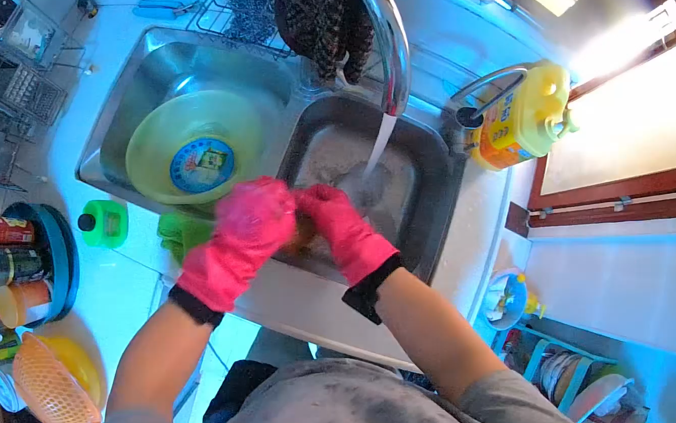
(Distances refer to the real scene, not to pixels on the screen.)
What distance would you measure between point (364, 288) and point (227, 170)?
1.441 feet

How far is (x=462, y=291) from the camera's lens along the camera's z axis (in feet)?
1.69

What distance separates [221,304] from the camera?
30.9cm

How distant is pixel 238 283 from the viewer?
1.070 ft

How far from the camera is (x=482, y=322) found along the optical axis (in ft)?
3.61

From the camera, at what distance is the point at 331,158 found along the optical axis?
0.69 m

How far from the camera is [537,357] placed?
39.62 inches

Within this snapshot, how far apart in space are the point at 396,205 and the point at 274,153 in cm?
30.8

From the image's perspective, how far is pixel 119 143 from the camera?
535 mm

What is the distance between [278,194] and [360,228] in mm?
116

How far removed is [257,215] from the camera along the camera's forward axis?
34.1cm

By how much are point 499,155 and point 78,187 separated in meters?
0.77

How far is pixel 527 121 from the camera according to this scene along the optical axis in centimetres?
36.6

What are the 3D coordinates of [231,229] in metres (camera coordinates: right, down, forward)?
(-0.120, 0.020, 0.337)

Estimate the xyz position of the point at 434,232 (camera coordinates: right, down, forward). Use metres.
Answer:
(0.184, 0.038, 0.568)

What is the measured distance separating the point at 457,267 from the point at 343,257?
245mm

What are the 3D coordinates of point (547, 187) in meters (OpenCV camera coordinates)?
(1.114, -0.141, 1.368)

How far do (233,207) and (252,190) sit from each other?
0.03m
